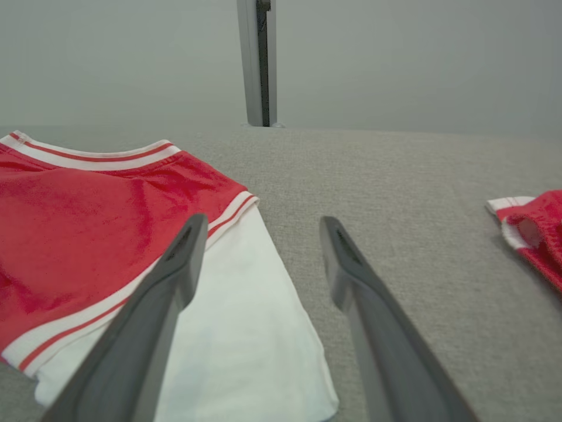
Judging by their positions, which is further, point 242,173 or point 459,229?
point 242,173

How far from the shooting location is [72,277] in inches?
6.22

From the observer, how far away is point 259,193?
240mm

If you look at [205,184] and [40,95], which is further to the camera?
[40,95]

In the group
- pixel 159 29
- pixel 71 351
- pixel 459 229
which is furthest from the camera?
pixel 159 29

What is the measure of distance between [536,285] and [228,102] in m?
0.62

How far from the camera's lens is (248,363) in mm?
136

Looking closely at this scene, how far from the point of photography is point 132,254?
0.18 metres

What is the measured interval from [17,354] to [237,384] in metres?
0.10

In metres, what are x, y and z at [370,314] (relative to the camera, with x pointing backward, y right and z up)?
(-0.072, 0.022, -0.026)

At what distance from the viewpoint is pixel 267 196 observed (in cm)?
23.7

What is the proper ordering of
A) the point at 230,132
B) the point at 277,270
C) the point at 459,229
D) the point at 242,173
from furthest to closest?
the point at 230,132 → the point at 242,173 → the point at 459,229 → the point at 277,270

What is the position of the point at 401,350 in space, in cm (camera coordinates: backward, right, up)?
(-6.4, 2.6, -3.0)

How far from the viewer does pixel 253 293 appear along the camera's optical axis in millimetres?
161

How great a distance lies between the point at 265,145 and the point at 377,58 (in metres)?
0.39

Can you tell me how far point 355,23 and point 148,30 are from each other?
0.41 m

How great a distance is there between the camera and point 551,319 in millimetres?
154

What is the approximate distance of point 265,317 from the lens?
153 mm

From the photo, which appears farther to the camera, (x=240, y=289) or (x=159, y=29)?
(x=159, y=29)

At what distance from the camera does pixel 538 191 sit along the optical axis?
24.7cm

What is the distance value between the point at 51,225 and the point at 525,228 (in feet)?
0.99

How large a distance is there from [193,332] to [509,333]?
0.16 metres

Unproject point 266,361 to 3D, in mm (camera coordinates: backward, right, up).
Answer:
(-137, -7, -72)
